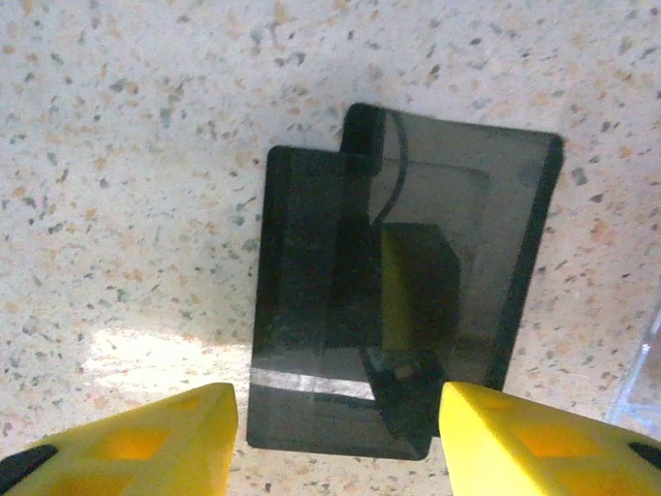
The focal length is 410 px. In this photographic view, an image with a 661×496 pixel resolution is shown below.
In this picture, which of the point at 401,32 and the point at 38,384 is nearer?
the point at 401,32

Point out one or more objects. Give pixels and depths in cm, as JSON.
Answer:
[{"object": "speckled beige table", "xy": [124, 155], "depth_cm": 9.5}]

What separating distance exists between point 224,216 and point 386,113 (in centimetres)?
4.6

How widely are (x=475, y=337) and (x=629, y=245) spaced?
0.046m

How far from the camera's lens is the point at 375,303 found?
10.7 cm

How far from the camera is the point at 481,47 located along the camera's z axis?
9.1 centimetres

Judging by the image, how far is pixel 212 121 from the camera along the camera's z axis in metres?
0.094

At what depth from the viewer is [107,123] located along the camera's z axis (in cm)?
9.3

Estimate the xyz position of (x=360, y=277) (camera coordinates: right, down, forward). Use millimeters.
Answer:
(8, 7, 105)

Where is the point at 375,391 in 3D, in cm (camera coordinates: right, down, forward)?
(1.2, 4.0, 11.5)

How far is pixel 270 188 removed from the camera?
9.8 centimetres

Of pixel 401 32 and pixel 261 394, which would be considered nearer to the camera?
pixel 401 32

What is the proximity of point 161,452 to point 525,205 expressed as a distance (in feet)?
0.311

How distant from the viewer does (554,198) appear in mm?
101

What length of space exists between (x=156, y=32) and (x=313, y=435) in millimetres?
112

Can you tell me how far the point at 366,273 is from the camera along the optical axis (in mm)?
105

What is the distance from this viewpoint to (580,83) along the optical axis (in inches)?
3.67

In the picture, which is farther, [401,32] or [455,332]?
[455,332]
